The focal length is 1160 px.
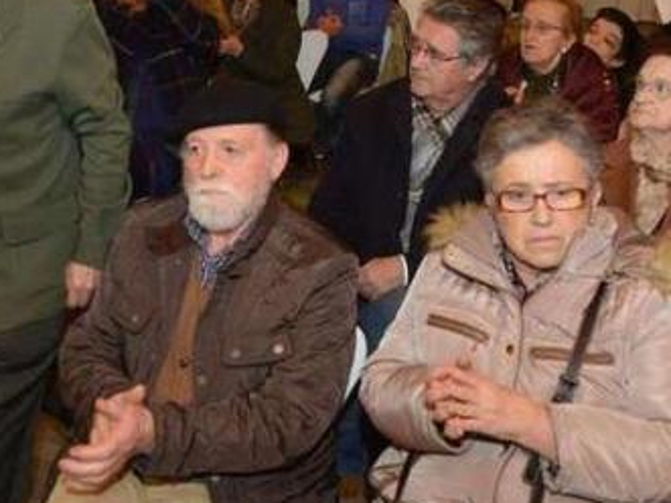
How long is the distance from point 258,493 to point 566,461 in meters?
0.67

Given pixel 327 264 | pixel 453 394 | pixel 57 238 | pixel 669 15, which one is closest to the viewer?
pixel 453 394

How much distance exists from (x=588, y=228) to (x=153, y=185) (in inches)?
134

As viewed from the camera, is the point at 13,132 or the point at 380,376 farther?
the point at 13,132

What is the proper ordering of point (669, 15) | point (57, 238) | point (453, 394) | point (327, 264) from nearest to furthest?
point (453, 394) → point (327, 264) → point (57, 238) → point (669, 15)

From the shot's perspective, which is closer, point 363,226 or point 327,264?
point 327,264

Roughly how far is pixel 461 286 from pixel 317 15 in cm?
481

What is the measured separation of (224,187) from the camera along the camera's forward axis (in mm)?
2368

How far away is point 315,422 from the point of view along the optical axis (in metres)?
2.27

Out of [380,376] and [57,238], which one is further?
[57,238]

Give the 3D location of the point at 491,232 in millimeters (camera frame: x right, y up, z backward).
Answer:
(297, 36, -2187)

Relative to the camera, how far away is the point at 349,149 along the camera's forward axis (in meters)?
3.31

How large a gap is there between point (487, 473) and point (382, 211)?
1283 mm

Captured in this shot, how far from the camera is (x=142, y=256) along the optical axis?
2473mm

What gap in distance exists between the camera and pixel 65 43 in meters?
2.75

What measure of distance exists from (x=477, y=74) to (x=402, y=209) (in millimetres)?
436

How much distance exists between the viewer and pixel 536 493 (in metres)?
2.01

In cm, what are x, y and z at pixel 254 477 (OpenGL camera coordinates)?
(-15, -44, -231)

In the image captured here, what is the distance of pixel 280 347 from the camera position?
7.61ft

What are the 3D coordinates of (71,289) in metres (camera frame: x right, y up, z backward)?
(-0.62, -0.09, -2.86)

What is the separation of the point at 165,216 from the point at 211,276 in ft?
0.61

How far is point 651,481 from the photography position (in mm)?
1903

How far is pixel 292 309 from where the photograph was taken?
2319 millimetres
